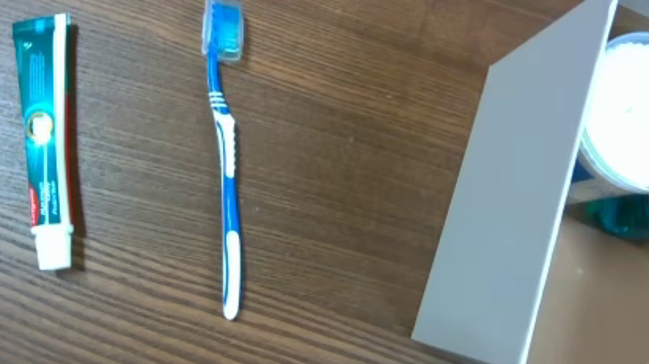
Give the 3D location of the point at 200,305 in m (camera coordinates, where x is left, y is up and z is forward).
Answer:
(0.070, -0.070, 0.279)

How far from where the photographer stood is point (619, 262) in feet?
1.138

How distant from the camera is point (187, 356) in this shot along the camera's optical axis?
0.893ft

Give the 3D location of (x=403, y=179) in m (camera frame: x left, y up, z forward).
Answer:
(-0.047, 0.001, 0.321)

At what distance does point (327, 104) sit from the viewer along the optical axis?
318mm

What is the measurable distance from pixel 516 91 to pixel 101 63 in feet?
0.774

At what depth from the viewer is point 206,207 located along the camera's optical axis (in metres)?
0.289

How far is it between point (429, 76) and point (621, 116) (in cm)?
11.1

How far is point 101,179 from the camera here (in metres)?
0.278

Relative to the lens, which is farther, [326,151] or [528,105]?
[326,151]

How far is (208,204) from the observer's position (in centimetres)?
29.0

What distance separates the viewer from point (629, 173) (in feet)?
0.865

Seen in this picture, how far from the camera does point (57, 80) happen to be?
270mm

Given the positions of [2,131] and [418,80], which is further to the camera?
[418,80]

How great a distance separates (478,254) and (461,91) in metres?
0.116

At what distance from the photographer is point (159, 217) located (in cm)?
28.2

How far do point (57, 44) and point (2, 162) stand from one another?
2.87 inches

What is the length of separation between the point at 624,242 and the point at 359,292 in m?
0.181

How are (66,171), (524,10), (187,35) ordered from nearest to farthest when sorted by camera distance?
1. (66,171)
2. (187,35)
3. (524,10)

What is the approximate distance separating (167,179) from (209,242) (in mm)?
44

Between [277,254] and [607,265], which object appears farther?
[607,265]

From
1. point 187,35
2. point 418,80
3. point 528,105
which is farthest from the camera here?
point 418,80

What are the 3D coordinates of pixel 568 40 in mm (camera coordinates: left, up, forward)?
(-117, 68, 268)
